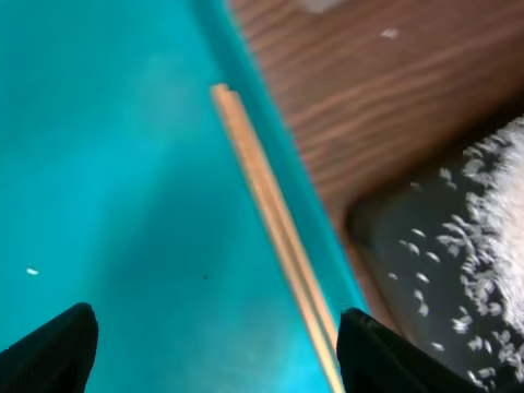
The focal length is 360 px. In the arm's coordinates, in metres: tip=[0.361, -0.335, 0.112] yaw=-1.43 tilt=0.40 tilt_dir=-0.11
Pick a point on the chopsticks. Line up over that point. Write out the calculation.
Chopsticks: pixel (271, 207)
Going straight down, the gripper lands at: (197, 242)
Error right in the image ≈ 0.042 m
Error up in the image ≈ 0.020 m
Image right, in the arm's axes = (cos(yaw), sin(yaw)) = (cos(-1.43), sin(-1.43)) = (0.140, -0.990)
Image up, in the arm's axes = (-sin(yaw), cos(yaw)) = (0.990, 0.140)
Move = error right · image right + error up · image up = 0.042 · (0.140, -0.990) + 0.020 · (0.990, 0.140) = (0.026, -0.039) m
Target = tip + move = (0.361, -0.335) + (0.026, -0.039) = (0.387, -0.374) m
Distance to move = √(0.026² + (-0.039)²) = 0.047 m
Lined up before the move (within 0.02 m)? 0.047 ≥ 0.02, so no
